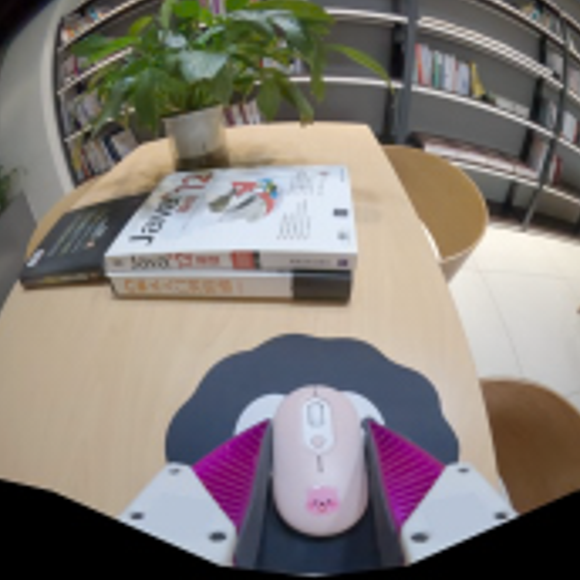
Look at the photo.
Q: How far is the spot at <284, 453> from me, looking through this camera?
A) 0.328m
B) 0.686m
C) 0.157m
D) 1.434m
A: C) 0.157m
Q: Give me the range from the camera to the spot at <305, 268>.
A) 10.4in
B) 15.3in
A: A) 10.4in
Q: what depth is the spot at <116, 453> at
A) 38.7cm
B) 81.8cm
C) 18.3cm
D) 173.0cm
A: C) 18.3cm
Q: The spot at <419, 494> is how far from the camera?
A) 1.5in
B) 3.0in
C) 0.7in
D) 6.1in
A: B) 3.0in
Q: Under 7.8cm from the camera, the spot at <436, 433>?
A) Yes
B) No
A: B) No
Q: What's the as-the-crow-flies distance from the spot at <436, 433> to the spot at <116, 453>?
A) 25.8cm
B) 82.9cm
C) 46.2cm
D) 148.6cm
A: A) 25.8cm
